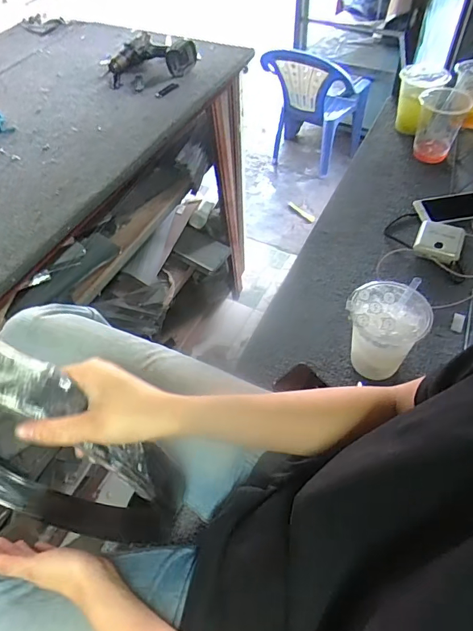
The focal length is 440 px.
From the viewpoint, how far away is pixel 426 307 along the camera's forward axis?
66.0 centimetres

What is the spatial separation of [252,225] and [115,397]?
2414 millimetres

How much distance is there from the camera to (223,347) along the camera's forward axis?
6.833ft

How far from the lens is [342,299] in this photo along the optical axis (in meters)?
0.86

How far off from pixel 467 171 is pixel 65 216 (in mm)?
970

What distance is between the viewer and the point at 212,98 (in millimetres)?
1280

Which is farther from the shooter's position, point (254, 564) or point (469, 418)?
point (254, 564)

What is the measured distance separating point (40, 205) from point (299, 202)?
2.12 metres

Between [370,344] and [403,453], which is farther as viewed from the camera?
[370,344]

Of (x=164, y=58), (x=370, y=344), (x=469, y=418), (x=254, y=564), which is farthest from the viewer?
(x=164, y=58)

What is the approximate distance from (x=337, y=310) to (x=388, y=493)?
0.57 metres

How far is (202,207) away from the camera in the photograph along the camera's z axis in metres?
1.73

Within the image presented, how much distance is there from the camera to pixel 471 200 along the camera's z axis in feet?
3.40

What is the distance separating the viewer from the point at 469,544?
0.737ft

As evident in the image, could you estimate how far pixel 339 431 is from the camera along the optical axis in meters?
0.41

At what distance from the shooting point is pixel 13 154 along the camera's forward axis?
3.493ft

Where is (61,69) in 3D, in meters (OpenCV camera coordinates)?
(-0.555, -0.780, 1.392)

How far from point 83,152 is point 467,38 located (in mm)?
1492

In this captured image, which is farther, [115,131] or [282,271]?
[282,271]

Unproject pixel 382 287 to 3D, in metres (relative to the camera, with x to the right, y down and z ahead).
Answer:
(0.229, -0.044, 0.688)

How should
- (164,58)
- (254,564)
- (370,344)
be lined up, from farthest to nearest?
1. (164,58)
2. (370,344)
3. (254,564)

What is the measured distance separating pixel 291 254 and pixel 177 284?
988mm

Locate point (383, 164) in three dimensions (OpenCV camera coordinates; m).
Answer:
(0.384, -0.396, 1.149)
